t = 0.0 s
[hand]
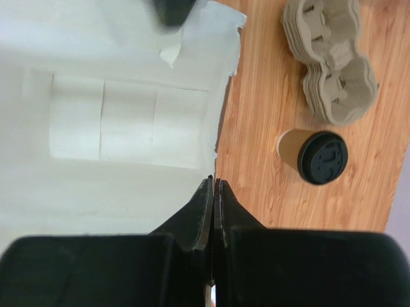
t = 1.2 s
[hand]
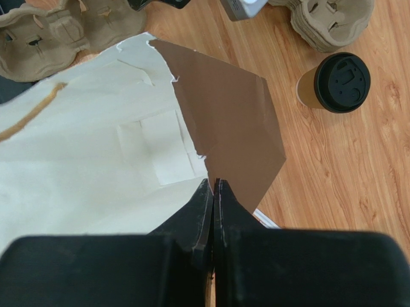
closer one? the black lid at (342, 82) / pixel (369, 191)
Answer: The black lid at (342, 82).
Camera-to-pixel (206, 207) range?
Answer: About 10.1 centimetres.
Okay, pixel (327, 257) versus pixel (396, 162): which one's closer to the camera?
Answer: Pixel (327, 257).
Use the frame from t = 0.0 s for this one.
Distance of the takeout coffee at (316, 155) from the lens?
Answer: About 40.3 centimetres.
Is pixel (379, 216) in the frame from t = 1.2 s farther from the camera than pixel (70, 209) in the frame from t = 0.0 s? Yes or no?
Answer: Yes.
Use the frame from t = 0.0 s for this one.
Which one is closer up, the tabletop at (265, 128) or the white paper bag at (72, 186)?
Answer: The white paper bag.
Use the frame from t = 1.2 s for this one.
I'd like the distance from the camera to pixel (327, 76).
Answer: About 38.1 centimetres.
